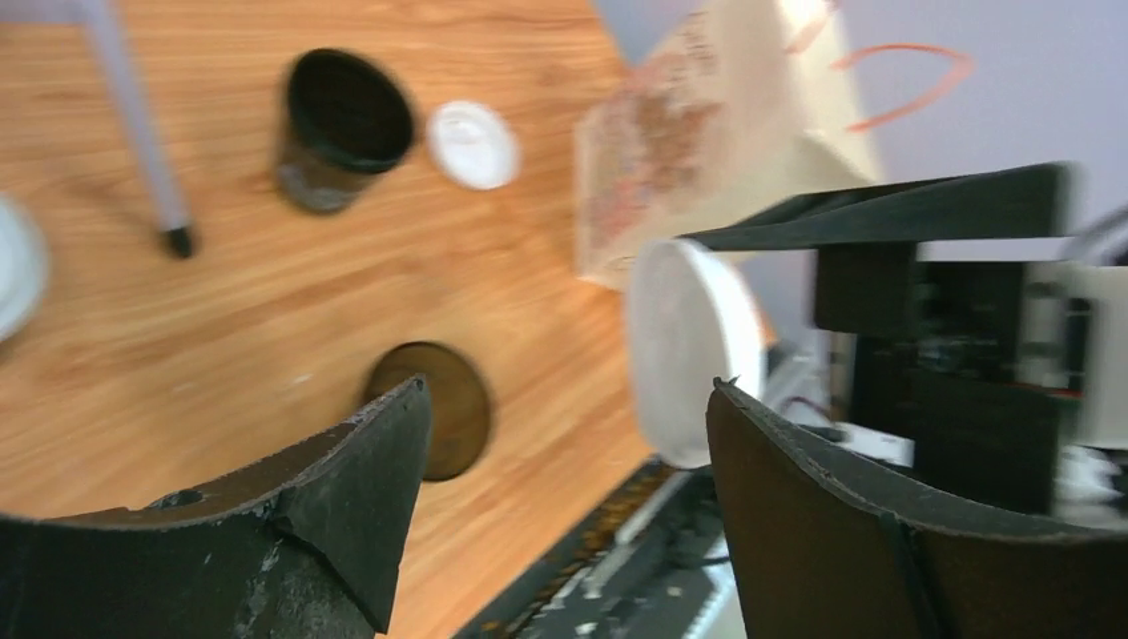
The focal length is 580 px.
**Question:** Which is the more faraway one, the white lid at column 695, row 338 or the cup at column 350, row 120? Tell me briefly.
**Answer:** Looks like the cup.

**Question:** I'm about to grab the cup at column 350, row 120. How wide is it? Round it. Answer in a sentence.
**Answer:** My estimate is 3 inches.

**Question:** distance between the cup at column 350, row 120 and the white lid at column 695, row 338? Round it. Tell me briefly.
**Answer:** About 14 inches.

